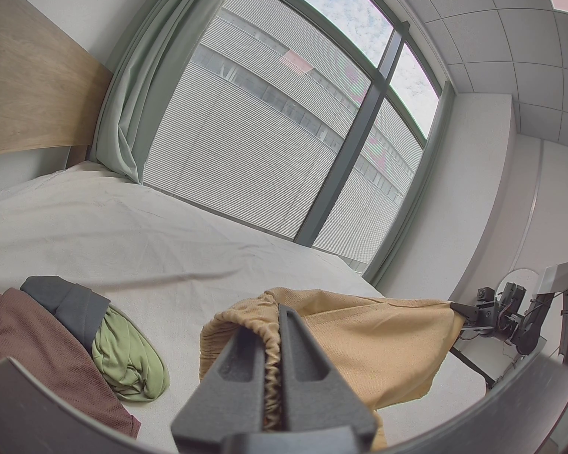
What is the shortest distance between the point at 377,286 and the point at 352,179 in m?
1.216

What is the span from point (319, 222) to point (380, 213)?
0.830m

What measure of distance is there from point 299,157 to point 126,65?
120.0 centimetres

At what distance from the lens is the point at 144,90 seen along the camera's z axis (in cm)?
63.7

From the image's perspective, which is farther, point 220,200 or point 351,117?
point 351,117

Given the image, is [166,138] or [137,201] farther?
[166,138]

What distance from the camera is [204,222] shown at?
891mm

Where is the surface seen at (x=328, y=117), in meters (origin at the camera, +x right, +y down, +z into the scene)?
(0.357, -0.845, 1.337)

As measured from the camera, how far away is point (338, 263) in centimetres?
155.7

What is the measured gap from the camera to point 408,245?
1.861 m

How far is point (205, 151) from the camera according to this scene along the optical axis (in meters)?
1.021

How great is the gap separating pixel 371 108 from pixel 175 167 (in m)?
1.575

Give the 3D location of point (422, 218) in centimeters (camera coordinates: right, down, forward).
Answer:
(147.8, -5.9, 181.4)

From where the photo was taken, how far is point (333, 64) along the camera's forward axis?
3.885 feet

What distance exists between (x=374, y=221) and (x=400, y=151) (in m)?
0.784

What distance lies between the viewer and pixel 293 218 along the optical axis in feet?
5.031

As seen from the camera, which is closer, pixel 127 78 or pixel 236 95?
pixel 127 78

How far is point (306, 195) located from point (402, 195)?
4.198 feet

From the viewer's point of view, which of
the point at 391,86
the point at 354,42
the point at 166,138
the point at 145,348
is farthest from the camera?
the point at 391,86

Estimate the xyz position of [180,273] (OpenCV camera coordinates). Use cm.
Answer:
(-26.7, 12.8, 45.7)

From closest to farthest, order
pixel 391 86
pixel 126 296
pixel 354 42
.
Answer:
pixel 126 296 < pixel 354 42 < pixel 391 86

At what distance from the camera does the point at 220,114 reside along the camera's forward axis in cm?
97.6

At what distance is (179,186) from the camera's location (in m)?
1.020
